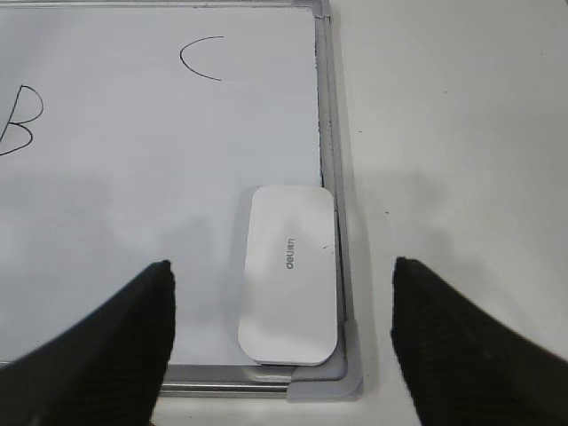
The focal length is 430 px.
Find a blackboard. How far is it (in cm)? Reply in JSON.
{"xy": [132, 177], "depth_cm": 36.7}
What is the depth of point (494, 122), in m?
0.42
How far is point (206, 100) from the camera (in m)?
0.42
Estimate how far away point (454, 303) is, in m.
0.09
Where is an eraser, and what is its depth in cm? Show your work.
Pixel: (288, 275)
Endpoints: (244, 275), (336, 275)
Span in the image = 336 - 244 = 92 px
Real span ~ 6.0 cm
Depth = focal length * real span / span in the image = 430 * 6.0 / 92 = 28.0 cm
